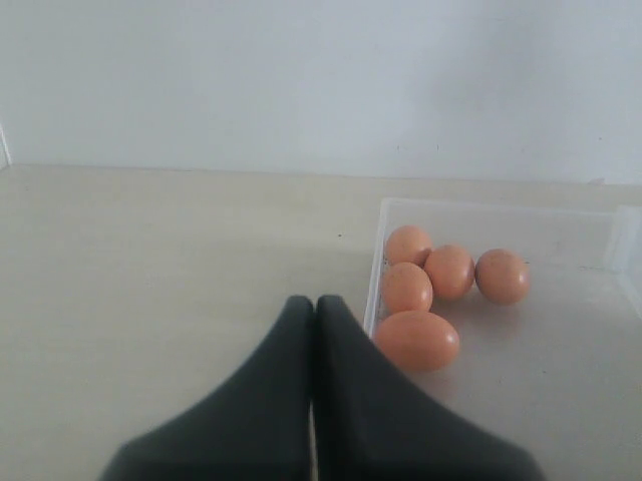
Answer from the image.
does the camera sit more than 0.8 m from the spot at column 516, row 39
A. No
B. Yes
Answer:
A. No
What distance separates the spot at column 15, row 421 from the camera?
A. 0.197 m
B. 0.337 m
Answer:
B. 0.337 m
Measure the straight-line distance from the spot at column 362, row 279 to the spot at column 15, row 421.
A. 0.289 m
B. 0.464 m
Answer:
A. 0.289 m
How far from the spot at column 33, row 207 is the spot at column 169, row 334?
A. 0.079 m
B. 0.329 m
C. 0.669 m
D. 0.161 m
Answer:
B. 0.329 m
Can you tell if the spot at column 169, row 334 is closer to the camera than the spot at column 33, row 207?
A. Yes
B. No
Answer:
A. Yes
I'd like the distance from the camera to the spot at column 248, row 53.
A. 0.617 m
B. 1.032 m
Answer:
A. 0.617 m
